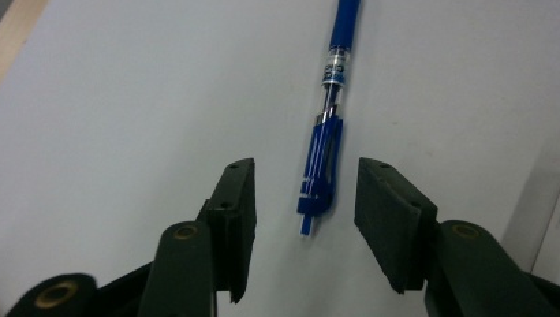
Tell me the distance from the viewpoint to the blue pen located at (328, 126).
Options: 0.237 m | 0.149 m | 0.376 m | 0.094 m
0.149 m
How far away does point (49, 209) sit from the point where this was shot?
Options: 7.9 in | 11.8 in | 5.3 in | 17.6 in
7.9 in
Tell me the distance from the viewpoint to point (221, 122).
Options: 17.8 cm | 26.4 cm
17.8 cm
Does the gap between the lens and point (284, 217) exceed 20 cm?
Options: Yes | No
No
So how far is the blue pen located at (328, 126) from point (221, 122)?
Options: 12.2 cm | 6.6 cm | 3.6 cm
6.6 cm
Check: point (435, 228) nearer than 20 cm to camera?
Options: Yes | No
Yes
